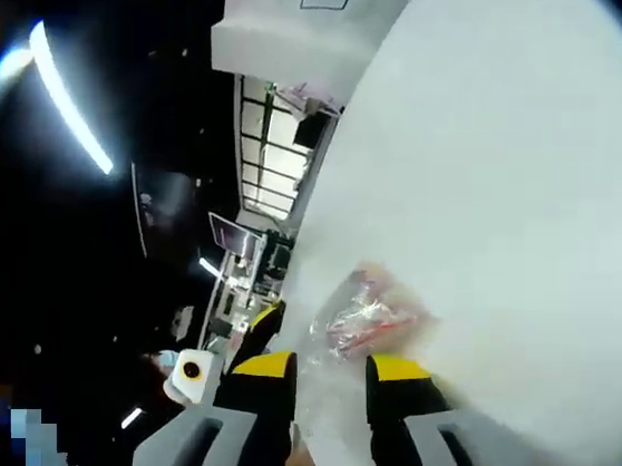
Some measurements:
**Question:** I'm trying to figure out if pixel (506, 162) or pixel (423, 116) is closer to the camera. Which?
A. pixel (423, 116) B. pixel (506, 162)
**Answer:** B. pixel (506, 162)

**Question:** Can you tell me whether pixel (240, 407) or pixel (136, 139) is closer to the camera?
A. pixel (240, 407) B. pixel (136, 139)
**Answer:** A. pixel (240, 407)

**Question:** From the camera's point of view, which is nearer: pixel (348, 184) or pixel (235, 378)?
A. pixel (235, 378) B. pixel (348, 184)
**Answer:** A. pixel (235, 378)

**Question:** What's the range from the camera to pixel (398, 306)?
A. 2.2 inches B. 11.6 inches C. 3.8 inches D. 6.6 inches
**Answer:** D. 6.6 inches

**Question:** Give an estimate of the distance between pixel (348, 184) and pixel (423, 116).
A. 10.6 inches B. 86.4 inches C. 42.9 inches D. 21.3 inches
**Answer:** A. 10.6 inches

